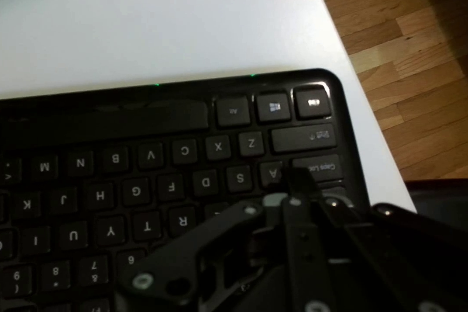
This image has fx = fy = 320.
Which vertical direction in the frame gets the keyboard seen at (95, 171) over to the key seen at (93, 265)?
down

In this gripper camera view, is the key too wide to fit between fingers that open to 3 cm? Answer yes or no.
no

